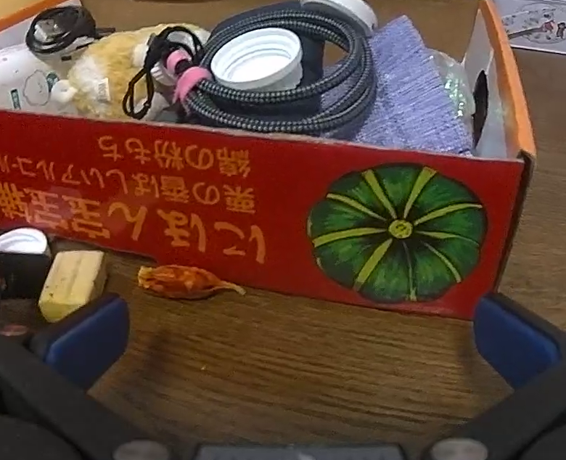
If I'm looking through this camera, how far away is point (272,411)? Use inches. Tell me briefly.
Point (272,411) lies at roughly 7 in from the camera.
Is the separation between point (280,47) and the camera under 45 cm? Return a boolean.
True
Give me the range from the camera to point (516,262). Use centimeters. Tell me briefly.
From the lens, point (516,262) is about 22 cm away.
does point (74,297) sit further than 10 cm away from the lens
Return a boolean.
True
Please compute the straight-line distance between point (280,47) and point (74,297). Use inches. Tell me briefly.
Straight-line distance, point (280,47) to point (74,297): 5 in.
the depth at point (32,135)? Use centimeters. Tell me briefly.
From where the picture was taken, point (32,135) is about 20 cm away.
